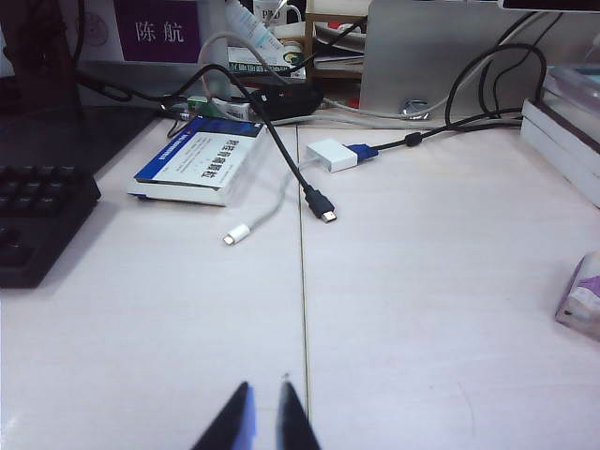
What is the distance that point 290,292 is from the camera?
1.091 feet

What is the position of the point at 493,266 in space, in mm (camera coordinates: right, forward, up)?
(159, 367, -35)

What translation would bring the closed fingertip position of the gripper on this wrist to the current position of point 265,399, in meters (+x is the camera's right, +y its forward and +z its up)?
(-0.016, 0.161, -0.066)

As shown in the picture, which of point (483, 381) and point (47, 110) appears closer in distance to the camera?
point (483, 381)

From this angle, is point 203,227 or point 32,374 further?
point 203,227

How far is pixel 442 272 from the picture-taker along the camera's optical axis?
1.174ft

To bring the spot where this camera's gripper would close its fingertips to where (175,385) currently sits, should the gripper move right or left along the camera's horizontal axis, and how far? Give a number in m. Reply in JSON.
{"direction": "left", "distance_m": 0.072}

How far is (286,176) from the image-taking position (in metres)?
0.49

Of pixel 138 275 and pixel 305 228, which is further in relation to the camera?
pixel 305 228

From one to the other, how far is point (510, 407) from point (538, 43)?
0.52m

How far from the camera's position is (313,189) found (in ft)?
1.44

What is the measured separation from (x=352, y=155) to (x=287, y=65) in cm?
24.9

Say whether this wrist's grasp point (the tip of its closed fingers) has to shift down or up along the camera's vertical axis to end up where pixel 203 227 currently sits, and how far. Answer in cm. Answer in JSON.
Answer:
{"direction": "up", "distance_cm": 3.7}

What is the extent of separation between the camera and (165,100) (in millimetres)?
615

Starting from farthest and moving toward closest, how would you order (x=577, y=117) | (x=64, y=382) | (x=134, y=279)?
(x=577, y=117) > (x=134, y=279) > (x=64, y=382)

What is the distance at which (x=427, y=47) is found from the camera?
1.968ft

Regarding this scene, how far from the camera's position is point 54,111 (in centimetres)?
56.8

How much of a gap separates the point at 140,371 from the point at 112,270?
0.11 meters

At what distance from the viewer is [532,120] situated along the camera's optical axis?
570mm

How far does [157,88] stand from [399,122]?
35.8 centimetres

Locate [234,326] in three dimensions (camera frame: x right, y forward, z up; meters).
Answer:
(-0.052, 0.303, -0.072)

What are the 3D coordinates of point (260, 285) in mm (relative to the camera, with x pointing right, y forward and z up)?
(-38, 338, -47)

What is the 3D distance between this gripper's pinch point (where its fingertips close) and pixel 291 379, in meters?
0.18

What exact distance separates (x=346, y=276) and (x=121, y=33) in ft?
1.54

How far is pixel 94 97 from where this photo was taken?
0.61 metres

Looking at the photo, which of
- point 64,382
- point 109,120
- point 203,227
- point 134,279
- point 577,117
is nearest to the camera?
point 64,382

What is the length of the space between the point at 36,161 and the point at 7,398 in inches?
11.92
